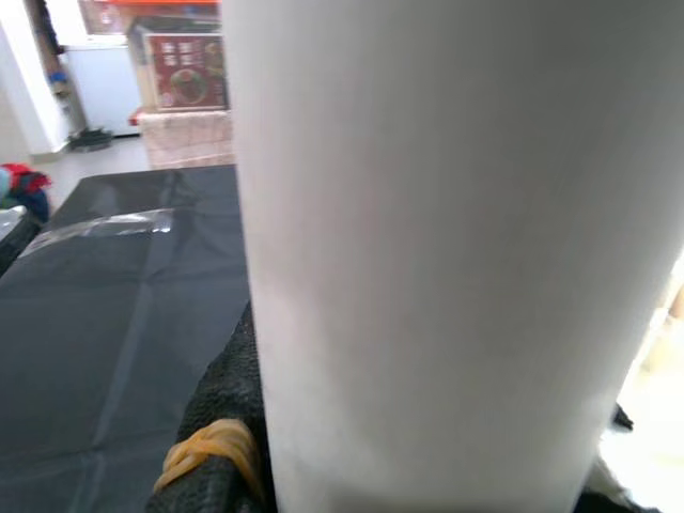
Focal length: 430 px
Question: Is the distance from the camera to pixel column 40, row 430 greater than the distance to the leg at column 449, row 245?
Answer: Yes.

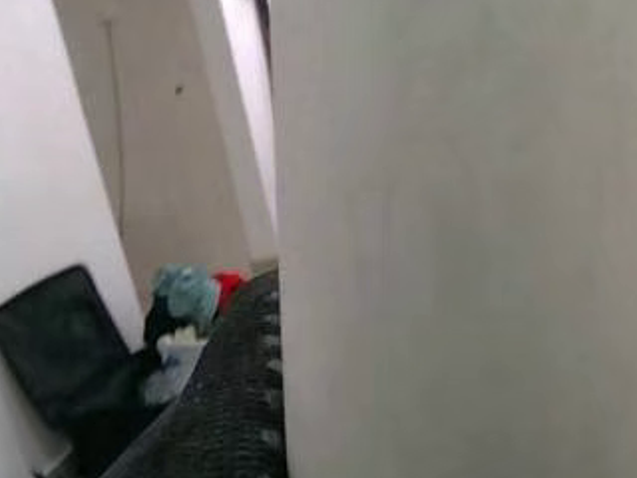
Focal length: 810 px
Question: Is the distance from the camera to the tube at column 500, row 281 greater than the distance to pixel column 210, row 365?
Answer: No.

